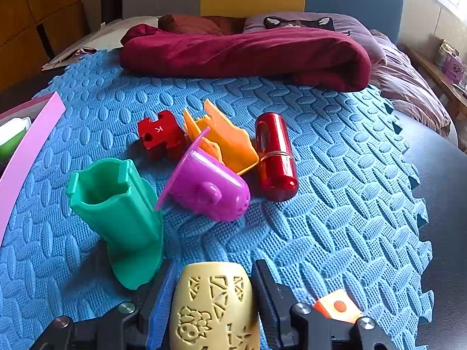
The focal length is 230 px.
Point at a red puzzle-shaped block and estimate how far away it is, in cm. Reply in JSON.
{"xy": [160, 133], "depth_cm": 16.4}
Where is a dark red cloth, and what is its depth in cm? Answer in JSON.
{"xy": [244, 50], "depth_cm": 20.3}
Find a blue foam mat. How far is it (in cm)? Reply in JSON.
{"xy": [328, 206], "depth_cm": 14.9}
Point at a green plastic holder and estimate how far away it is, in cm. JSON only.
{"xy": [119, 214], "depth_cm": 9.5}
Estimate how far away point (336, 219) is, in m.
0.143
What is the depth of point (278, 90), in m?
0.222
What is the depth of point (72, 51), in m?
0.492
